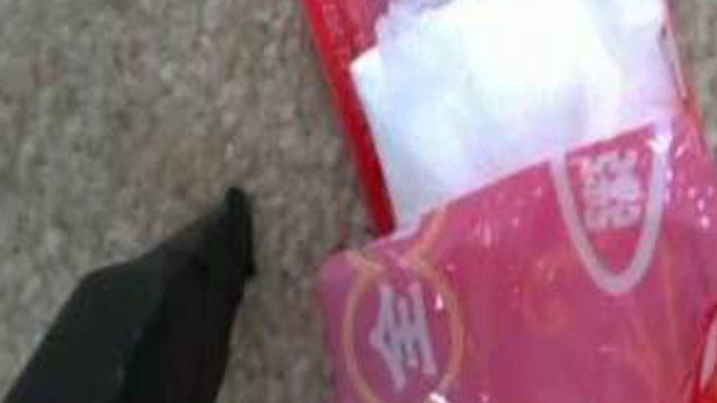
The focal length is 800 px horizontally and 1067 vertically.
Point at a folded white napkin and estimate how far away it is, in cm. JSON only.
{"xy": [512, 80], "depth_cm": 11.5}
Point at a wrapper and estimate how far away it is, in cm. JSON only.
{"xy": [551, 318], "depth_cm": 10.7}
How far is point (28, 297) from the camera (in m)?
0.118
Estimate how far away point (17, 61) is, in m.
0.117
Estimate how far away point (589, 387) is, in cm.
10.6
